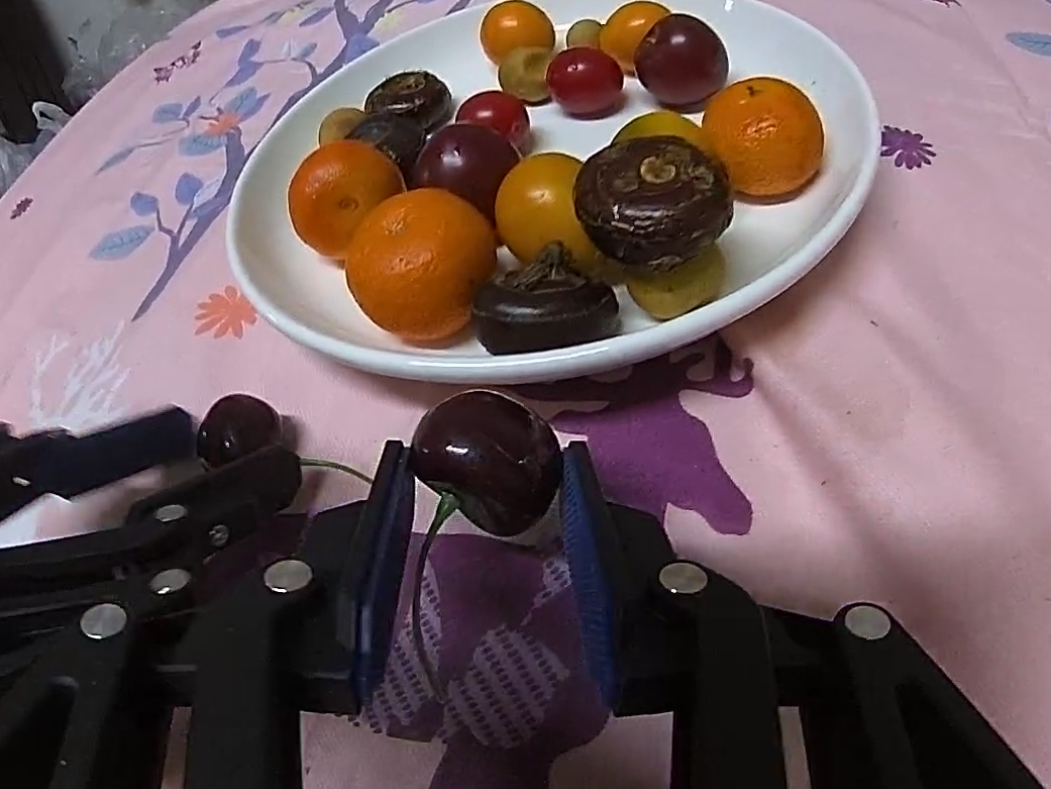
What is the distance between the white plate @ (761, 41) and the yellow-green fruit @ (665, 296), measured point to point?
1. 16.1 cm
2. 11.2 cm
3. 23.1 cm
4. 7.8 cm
1
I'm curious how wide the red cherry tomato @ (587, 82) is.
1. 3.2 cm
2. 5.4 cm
1
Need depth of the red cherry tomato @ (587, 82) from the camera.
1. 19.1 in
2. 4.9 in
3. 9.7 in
3
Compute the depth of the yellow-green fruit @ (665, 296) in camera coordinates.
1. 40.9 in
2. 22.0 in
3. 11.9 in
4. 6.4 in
4
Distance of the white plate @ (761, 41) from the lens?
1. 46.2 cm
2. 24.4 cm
2
